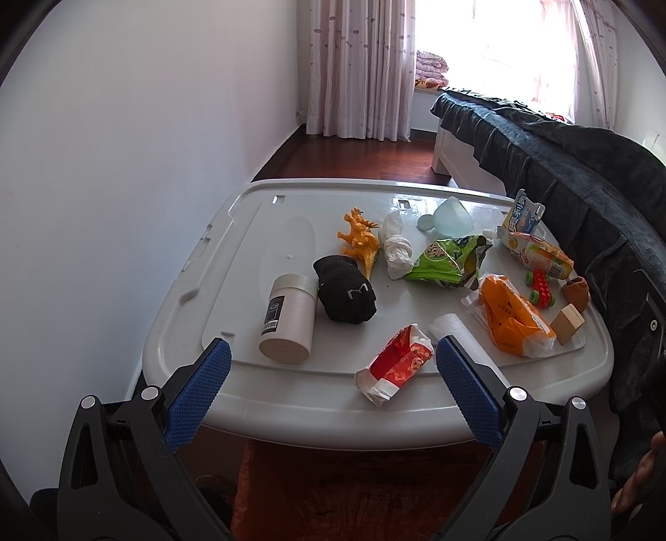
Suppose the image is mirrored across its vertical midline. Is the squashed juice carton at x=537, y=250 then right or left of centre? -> left
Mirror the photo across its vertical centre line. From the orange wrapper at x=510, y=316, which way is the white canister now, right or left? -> right
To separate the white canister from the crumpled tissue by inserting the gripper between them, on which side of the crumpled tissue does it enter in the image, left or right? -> left
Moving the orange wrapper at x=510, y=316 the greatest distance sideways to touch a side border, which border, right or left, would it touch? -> left
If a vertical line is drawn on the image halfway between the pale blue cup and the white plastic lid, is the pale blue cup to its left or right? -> right
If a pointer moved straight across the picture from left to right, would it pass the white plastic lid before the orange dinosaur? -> yes
